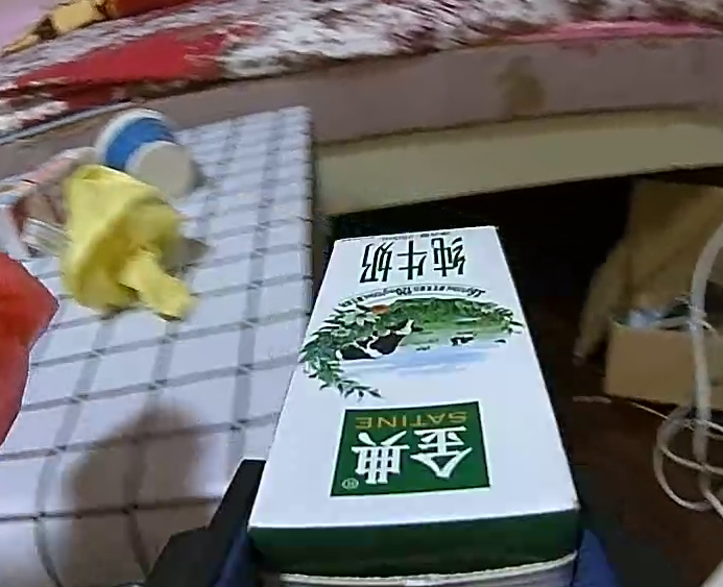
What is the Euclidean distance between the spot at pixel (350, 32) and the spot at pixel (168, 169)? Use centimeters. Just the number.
34
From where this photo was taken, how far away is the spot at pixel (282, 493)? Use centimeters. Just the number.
10
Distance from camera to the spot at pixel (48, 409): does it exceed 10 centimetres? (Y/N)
Y
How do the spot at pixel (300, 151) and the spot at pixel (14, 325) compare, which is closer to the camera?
spot at pixel (14, 325)
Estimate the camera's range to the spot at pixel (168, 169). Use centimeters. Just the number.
48
